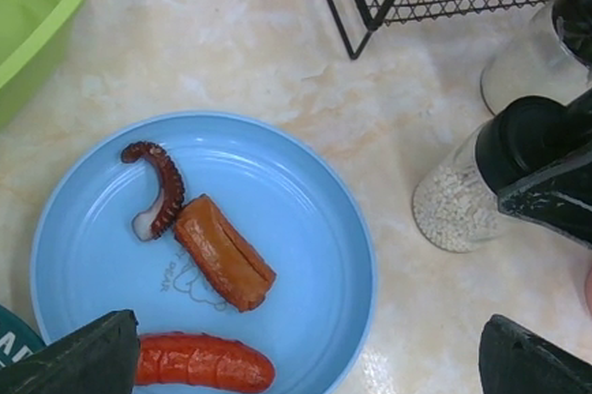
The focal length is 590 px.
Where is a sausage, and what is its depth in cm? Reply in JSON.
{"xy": [198, 359], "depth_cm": 32.3}
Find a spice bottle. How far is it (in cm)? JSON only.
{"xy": [588, 27], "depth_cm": 36.4}
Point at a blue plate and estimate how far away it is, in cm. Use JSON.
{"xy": [102, 273], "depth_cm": 34.5}
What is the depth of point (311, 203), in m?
0.386
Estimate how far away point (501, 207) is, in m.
0.325
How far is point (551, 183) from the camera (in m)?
0.289
